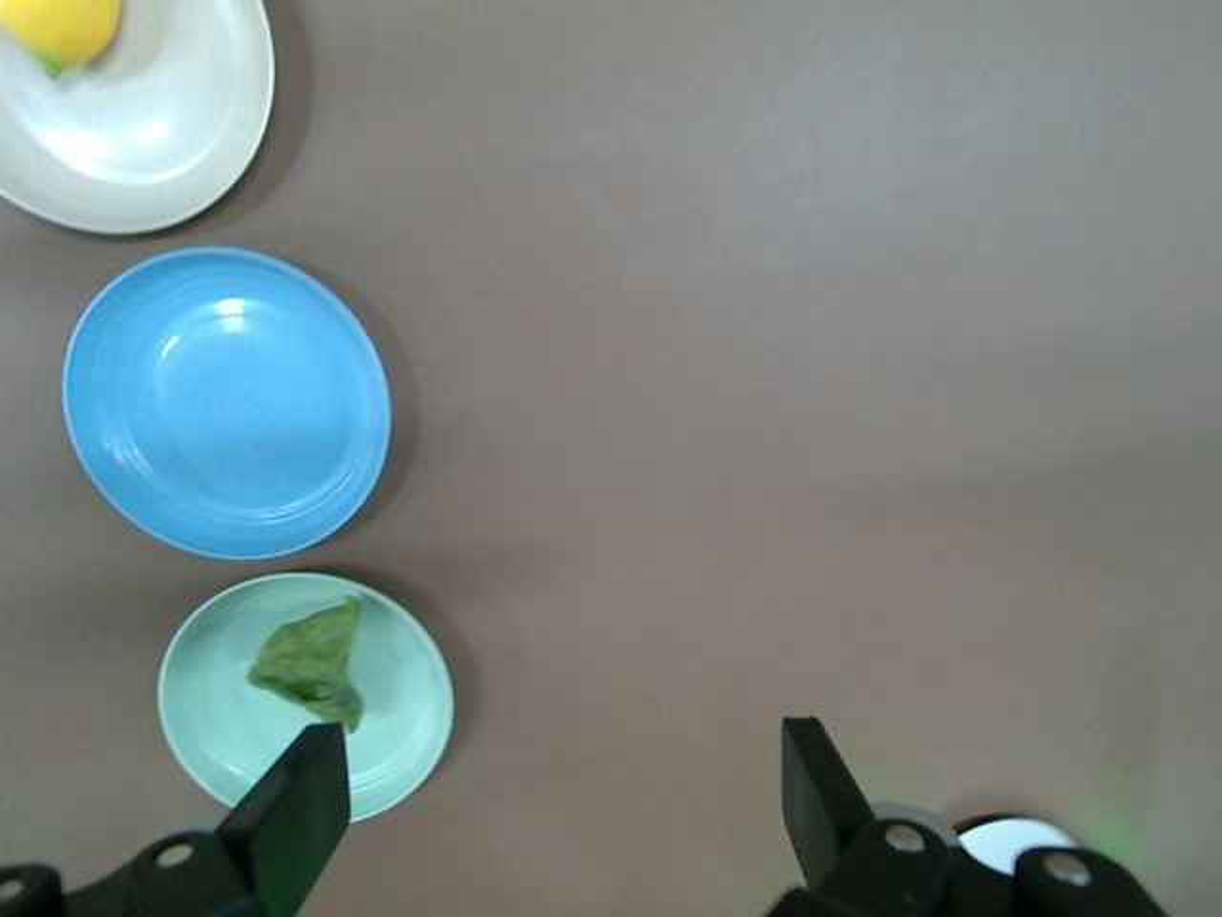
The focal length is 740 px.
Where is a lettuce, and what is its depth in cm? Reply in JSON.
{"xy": [310, 661], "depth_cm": 47.2}
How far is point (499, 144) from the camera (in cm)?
46.1
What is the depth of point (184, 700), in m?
0.513
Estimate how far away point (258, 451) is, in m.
0.488
